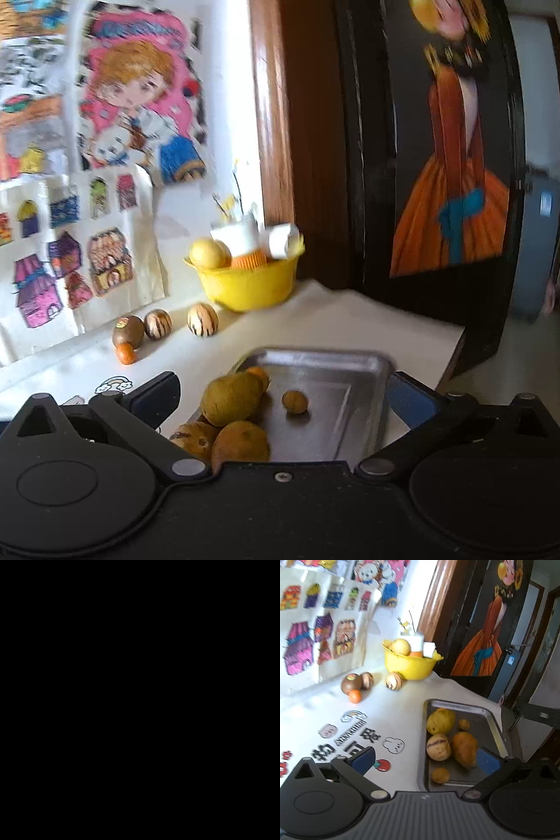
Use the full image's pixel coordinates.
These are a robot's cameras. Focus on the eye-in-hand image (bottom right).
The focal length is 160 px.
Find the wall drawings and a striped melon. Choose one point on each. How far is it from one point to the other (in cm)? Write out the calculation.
Wall drawings: at (301, 652), depth ≈ 24.7 cm
Striped melon: at (438, 747), depth ≈ 26.7 cm
Offset in the image plane ≈ 34.1 cm
Depth offset = 26.7 − 24.7 = 2.0 cm
Straight-line distance = √(offset in the image plane² + depth offset²) = √(34.1² + 2.0²) = 34.2 cm
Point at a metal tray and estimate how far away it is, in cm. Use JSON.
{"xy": [495, 723], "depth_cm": 40.3}
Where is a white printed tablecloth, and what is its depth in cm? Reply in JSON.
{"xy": [392, 717], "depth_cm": 35.7}
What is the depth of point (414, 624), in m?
0.57
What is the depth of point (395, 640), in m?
0.43
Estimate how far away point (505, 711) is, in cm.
213.6
